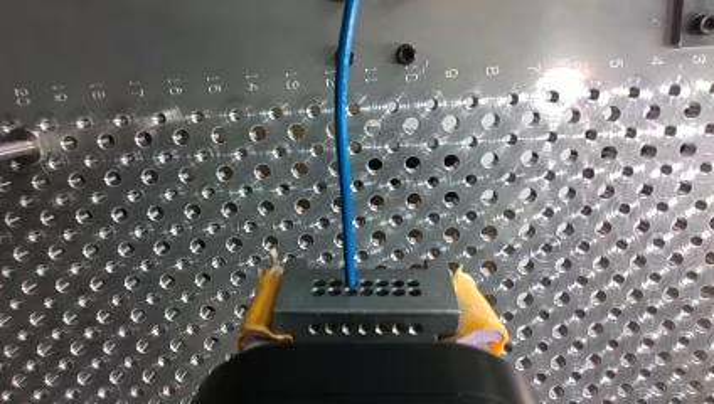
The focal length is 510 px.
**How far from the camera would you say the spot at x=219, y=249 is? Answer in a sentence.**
The spot at x=219, y=249 lies at roughly 282 mm from the camera.

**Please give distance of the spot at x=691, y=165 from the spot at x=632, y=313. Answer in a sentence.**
The segment joining the spot at x=691, y=165 and the spot at x=632, y=313 has a length of 86 mm.

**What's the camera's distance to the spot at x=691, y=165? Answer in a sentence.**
Seen from the camera, the spot at x=691, y=165 lies at a depth of 263 mm.

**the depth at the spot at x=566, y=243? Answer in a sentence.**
The spot at x=566, y=243 lies at roughly 276 mm from the camera.

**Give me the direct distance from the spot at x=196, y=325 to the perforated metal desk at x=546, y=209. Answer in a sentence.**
A straight line from the spot at x=196, y=325 to the perforated metal desk at x=546, y=209 would be 209 mm long.

